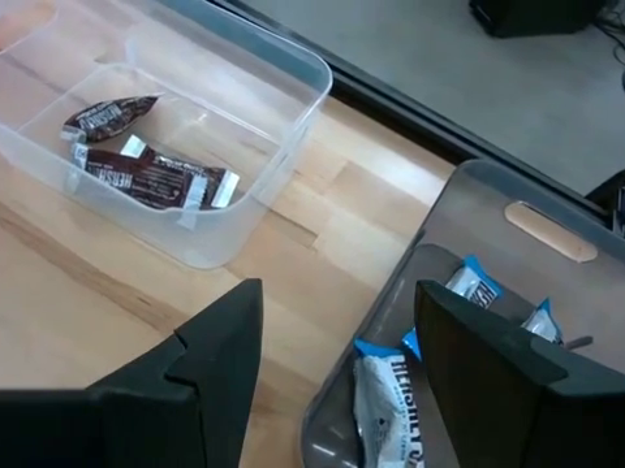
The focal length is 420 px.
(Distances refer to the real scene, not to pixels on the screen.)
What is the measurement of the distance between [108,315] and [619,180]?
392 millimetres

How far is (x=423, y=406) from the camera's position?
0.243 meters

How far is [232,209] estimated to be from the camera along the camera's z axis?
0.288m

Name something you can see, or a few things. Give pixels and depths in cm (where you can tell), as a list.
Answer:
- grey bin [546,299]: 27.6 cm
- clear bin [194,134]

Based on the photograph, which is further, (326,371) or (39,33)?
(39,33)

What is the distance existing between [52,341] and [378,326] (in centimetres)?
18.6

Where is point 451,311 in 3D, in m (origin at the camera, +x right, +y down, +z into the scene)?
(0.028, 0.015, 0.085)

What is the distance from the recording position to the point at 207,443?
65 mm

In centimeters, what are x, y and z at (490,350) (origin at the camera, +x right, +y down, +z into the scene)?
(3.0, 1.9, 7.1)

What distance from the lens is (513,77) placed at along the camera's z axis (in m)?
1.873

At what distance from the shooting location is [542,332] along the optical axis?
0.261 m

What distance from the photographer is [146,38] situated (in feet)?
1.177

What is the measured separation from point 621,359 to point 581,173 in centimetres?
167.5

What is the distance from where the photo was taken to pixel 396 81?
5.613 ft

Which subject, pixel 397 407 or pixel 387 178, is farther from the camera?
pixel 387 178

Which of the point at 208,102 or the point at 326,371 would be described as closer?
the point at 326,371

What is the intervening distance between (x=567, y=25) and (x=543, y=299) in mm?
2336

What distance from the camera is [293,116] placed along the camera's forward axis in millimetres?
344
